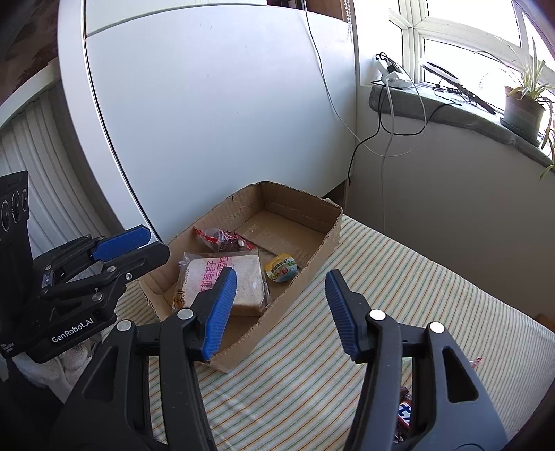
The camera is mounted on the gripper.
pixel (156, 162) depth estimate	27.3 cm
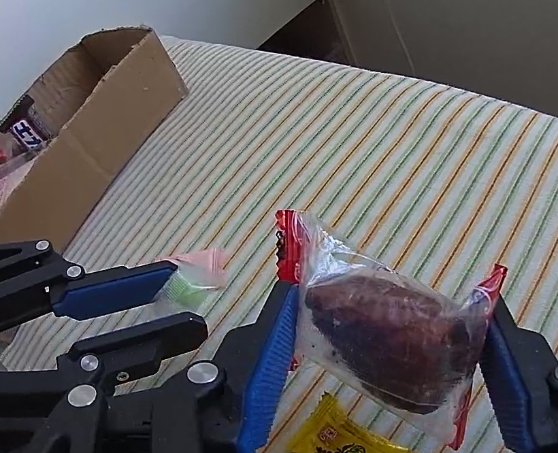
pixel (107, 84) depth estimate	26.7 cm
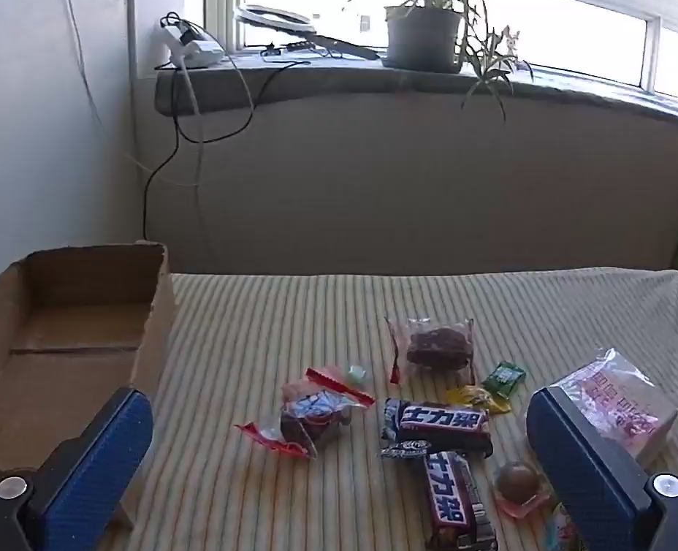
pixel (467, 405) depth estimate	30.5 cm
